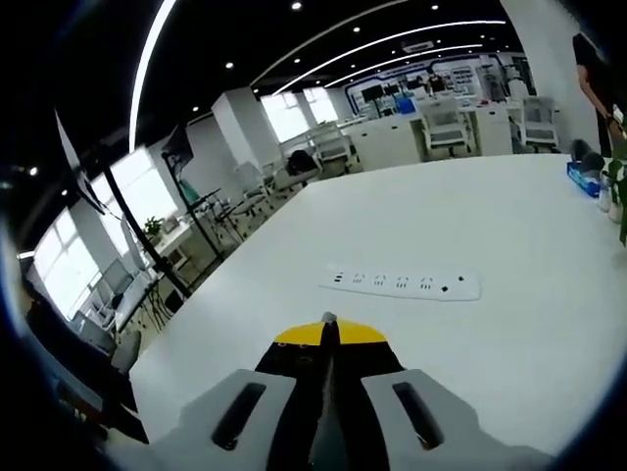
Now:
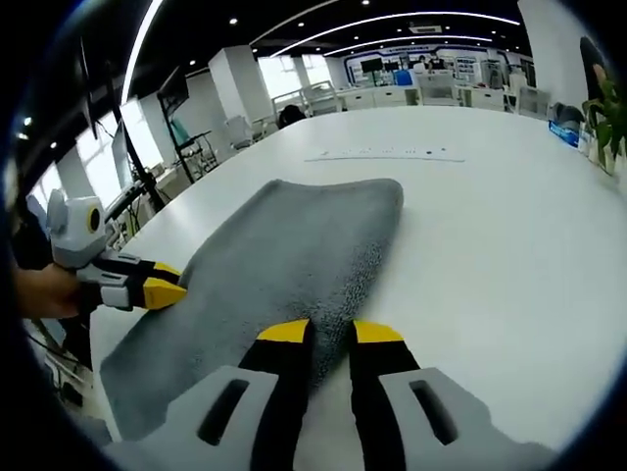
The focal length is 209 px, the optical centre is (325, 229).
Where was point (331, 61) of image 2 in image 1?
[332, 92]
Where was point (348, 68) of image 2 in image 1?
[350, 96]
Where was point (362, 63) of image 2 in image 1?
[363, 92]
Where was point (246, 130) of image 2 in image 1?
[257, 176]
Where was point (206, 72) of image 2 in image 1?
[210, 116]
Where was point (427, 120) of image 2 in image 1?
[444, 200]
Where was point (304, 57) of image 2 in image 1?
[305, 91]
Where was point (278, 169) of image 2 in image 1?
[296, 293]
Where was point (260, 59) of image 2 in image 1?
[262, 98]
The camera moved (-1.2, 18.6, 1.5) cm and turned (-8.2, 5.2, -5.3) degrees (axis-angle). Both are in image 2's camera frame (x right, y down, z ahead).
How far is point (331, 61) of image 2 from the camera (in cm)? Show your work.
Match in image 1: (332, 92)
Lens distortion: too large to triangulate
Depth ≈ 536.3 cm
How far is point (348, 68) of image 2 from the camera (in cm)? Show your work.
Match in image 1: (350, 96)
Lens distortion: too large to triangulate
Depth ≈ 547.7 cm
